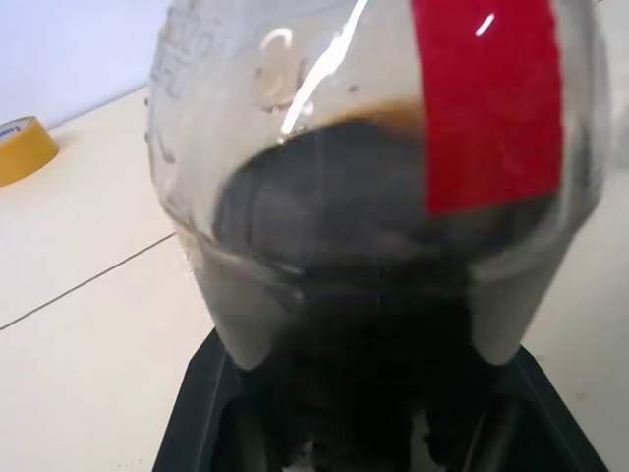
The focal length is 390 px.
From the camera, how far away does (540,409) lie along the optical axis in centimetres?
6.5

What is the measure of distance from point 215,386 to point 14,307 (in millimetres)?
230

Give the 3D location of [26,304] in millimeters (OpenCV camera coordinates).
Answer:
(-170, 39, 226)

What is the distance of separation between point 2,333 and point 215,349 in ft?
0.700

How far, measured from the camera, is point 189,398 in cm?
6.5

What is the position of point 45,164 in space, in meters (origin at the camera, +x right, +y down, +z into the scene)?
(-0.284, -0.078, 0.404)

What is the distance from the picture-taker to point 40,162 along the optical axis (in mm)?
401

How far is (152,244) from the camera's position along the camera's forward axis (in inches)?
9.30

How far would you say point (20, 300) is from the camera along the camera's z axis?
0.230 meters

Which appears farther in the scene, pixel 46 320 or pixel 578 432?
pixel 46 320

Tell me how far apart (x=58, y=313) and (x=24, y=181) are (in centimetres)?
25.2

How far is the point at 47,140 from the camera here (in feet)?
1.361

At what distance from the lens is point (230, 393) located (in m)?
0.064

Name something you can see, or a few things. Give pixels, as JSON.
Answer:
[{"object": "dark brown drink", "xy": [374, 246]}]

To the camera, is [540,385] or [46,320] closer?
[540,385]

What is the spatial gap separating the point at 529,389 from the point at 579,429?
0.010m

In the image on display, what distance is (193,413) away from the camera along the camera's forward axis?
63 millimetres
